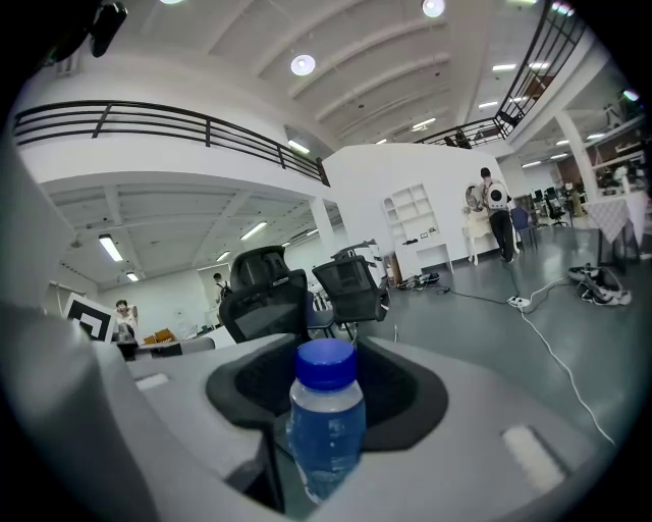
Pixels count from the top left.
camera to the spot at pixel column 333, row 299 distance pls I'd estimate 1.42 m.
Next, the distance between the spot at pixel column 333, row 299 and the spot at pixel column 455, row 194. Close to 3.35 m.
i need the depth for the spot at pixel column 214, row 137 That's 1.62 m.
